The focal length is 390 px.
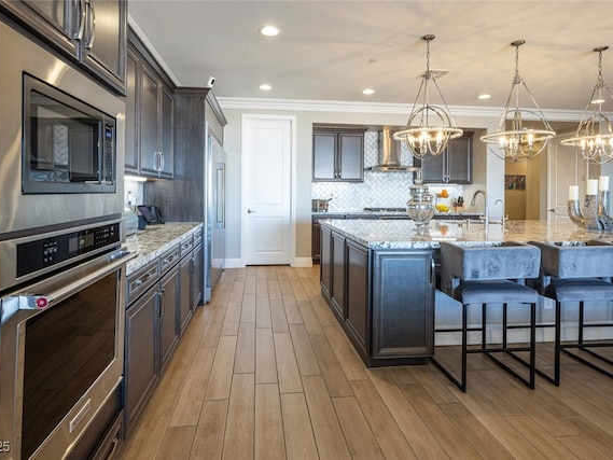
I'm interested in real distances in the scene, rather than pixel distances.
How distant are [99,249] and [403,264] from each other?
1.85m

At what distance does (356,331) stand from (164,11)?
2990 mm

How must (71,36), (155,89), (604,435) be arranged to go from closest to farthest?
(71,36) < (604,435) < (155,89)

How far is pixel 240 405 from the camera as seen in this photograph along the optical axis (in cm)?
209

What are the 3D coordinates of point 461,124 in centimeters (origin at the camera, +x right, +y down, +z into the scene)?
(262, -178, 664)

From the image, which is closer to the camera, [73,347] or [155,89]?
[73,347]

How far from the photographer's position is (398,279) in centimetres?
255

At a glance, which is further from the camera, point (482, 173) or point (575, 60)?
point (482, 173)

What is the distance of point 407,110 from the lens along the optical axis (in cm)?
642

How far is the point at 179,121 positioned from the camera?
399cm

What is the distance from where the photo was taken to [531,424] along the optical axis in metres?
1.95

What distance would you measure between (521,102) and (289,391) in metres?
6.07

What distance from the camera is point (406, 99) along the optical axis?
6.05 meters

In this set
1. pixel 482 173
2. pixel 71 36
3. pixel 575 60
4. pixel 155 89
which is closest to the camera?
pixel 71 36

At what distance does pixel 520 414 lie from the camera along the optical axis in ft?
6.72

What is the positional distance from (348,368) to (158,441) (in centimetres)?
126

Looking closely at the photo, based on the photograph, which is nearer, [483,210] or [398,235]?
[398,235]

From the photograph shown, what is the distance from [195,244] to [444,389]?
91.6 inches

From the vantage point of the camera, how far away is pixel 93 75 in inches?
50.1

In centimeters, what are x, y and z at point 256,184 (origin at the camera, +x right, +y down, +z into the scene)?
(-81, -74, 627)

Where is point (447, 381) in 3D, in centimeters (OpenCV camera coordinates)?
(86, 93, 240)

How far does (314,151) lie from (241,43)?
2.93 m

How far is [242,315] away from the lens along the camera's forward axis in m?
3.72
